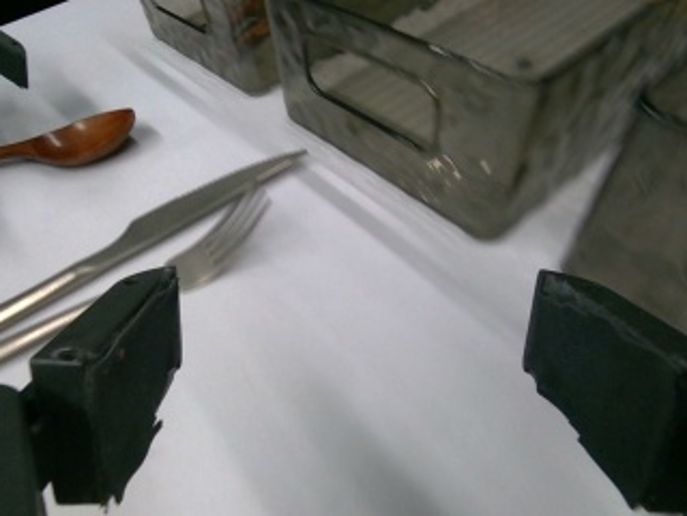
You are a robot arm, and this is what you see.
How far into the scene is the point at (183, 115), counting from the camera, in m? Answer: about 0.293m
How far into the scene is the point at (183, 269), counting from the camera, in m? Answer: about 0.207m
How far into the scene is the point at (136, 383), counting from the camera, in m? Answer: about 0.071m
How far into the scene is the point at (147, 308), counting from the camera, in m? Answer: about 0.075m
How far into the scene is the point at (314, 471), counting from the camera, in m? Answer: about 0.151m
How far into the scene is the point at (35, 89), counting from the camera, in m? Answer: about 0.335m
